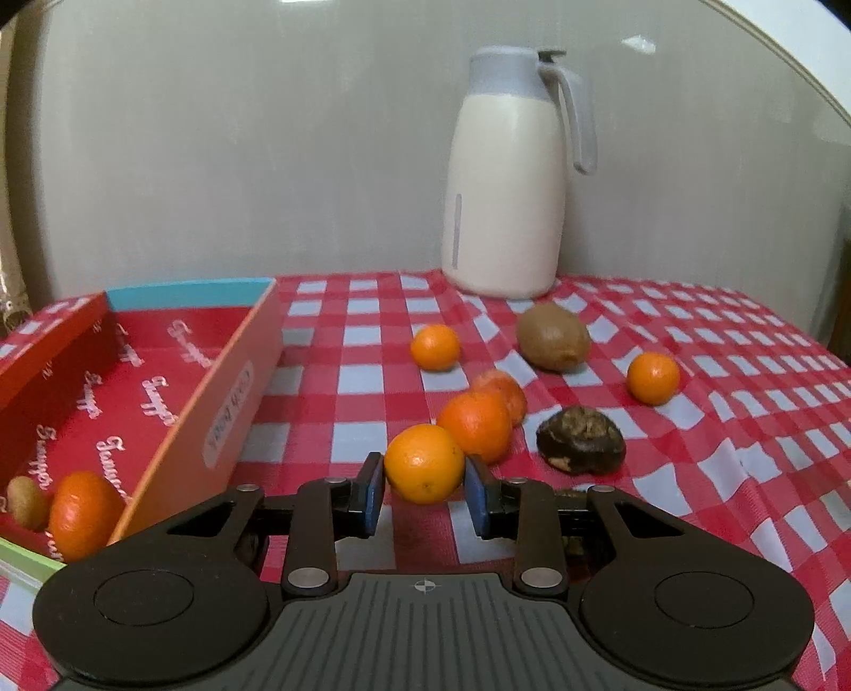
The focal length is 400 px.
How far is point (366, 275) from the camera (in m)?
0.44
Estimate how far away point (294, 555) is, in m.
0.07
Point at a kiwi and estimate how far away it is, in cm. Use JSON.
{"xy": [553, 339], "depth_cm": 25.7}
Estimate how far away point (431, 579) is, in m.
0.06
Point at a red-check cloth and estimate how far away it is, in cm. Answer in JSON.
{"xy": [749, 452], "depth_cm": 19.0}
